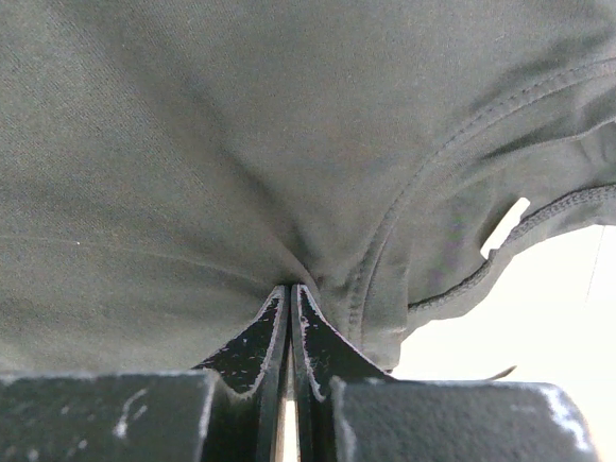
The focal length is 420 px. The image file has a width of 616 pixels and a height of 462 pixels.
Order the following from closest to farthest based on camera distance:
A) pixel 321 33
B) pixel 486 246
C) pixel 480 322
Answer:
pixel 321 33, pixel 486 246, pixel 480 322

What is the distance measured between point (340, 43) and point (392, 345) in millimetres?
126

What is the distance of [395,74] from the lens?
0.376ft

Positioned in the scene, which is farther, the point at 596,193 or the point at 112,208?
the point at 596,193

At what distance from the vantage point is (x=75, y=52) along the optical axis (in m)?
0.08

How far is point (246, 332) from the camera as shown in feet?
0.32

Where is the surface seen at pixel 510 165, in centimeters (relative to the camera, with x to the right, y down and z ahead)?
(7.4, -2.4, 15.2)

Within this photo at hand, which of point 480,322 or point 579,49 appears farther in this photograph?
point 480,322

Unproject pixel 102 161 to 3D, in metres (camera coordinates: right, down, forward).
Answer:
(-0.047, -0.016, 0.094)

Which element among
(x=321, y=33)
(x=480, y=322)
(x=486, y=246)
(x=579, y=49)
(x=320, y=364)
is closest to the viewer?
(x=320, y=364)

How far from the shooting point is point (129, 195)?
0.10 m

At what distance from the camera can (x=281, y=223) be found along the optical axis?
12.7cm

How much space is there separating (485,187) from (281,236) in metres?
0.08

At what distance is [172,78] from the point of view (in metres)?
0.09

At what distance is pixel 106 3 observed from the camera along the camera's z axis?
7.9 cm

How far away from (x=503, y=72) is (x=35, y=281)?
14.7 cm

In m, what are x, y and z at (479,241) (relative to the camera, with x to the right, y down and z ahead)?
(0.070, 0.004, 0.171)

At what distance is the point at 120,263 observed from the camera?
111 millimetres

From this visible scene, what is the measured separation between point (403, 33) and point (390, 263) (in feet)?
0.26

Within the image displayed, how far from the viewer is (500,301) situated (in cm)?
22.1

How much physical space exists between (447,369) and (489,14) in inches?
7.53

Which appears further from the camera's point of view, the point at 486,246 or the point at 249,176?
the point at 486,246

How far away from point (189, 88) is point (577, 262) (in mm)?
230
